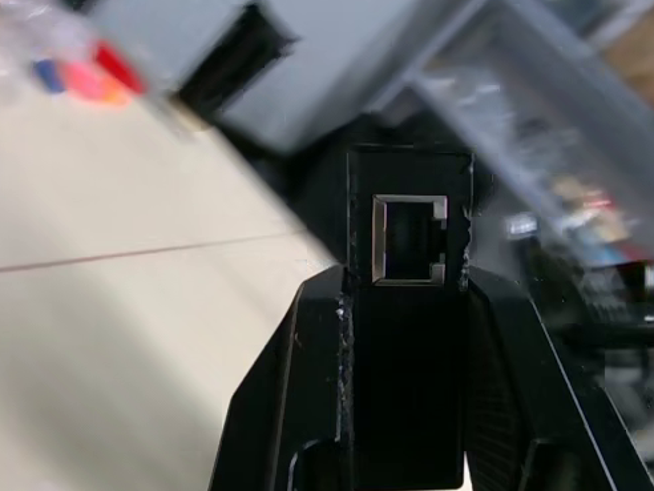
Operator: The point at (408,317) is how far from the camera, in inches?
Robot: 3.3 inches
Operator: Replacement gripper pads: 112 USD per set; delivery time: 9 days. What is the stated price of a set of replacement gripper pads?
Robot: The stated price is 112 USD per set.
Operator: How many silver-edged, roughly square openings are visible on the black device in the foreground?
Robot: There is one such opening visible on the device.
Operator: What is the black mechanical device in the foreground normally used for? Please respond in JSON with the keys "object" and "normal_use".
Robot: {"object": "gripper", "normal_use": "grasping and holding objects"}
Operator: From where the camera stands, is pixel (161,91) or pixel (440,274) closer?
Robot: Pixel (440,274)
Operator: Using depth, how far is pixel (161,91) from the point at (408,317), in inches?
Robot: 27.7 inches
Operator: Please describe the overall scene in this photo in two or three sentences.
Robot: A black gripper points into the scene from the bottom of the photo, over a pale, smooth surface crossed by a thin reddish line. The background is blurred, with some brightly coloured items at the upper left and a grey, tray-like container holding assorted items at the upper right.
